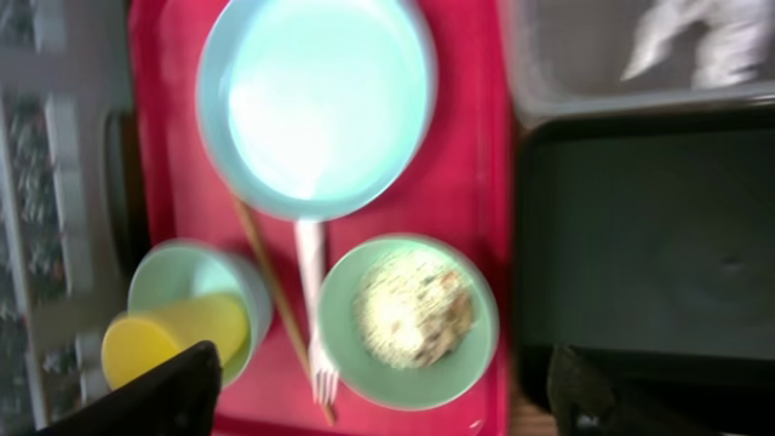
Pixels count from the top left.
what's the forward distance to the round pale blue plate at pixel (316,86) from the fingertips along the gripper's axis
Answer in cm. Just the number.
24.3
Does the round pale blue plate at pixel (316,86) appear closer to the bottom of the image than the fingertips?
no
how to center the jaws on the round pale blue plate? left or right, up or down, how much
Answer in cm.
left: 5.3, then up: 3.7
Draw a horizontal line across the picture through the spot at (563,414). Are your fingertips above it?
yes
